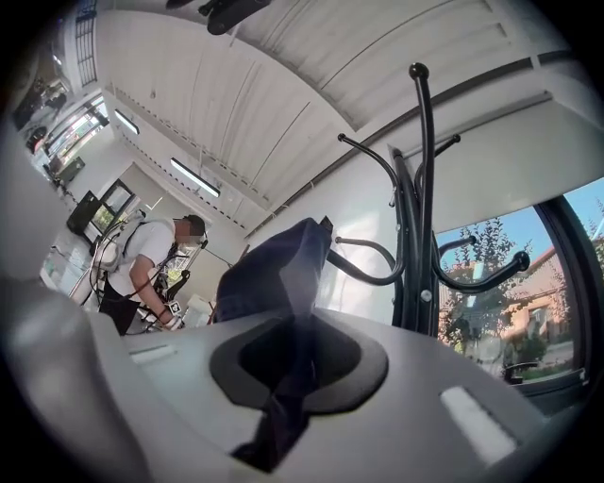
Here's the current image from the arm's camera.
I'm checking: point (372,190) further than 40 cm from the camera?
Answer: Yes
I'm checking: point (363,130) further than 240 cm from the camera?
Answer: No
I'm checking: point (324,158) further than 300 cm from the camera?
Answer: No
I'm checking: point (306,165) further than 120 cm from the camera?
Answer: Yes
